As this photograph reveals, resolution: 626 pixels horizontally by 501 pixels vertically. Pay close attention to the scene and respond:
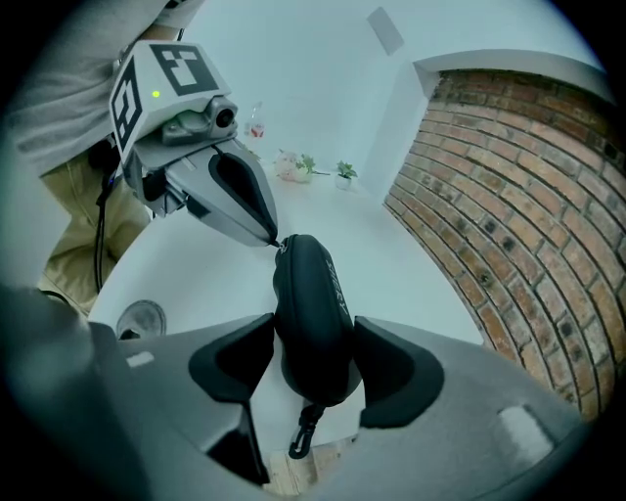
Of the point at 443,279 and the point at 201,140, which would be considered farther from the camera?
the point at 443,279

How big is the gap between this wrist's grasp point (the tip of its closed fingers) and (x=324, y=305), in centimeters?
1.7

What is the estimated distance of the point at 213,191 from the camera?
0.315 feet

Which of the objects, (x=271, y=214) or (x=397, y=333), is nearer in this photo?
(x=397, y=333)

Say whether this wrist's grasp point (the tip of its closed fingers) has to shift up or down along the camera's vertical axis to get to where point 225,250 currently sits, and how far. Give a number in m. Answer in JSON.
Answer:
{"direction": "up", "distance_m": 0.047}

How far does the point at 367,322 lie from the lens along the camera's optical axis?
96 millimetres

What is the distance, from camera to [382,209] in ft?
1.503

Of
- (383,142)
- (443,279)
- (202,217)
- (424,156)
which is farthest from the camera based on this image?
(383,142)

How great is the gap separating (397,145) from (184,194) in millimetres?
811

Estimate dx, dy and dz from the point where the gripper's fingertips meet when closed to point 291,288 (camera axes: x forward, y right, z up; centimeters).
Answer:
(1.0, -1.1, 1.9)

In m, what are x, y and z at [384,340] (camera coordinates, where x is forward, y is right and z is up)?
(0.071, 0.040, -0.054)

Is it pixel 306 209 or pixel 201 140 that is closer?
pixel 201 140

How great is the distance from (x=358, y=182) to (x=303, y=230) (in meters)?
0.530

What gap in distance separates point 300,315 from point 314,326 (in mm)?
13

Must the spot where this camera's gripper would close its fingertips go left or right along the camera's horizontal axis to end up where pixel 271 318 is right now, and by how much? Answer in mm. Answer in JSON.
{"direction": "left", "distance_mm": 26}

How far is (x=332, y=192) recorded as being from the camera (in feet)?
1.493

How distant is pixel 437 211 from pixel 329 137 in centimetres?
53.7

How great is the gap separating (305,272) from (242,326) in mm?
63

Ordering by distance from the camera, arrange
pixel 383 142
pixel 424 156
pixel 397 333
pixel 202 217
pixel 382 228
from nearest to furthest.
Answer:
pixel 397 333, pixel 202 217, pixel 382 228, pixel 424 156, pixel 383 142

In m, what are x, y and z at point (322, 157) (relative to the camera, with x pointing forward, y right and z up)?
(0.613, 0.038, 0.402)

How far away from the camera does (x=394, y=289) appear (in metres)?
0.215

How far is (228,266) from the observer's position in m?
0.171

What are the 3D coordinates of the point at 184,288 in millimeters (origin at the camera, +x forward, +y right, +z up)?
(133, -147, -48)

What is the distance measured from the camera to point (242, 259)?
0.605 ft

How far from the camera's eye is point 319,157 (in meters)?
0.612

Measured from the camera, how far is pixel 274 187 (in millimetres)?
381

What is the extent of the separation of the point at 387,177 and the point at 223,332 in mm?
841
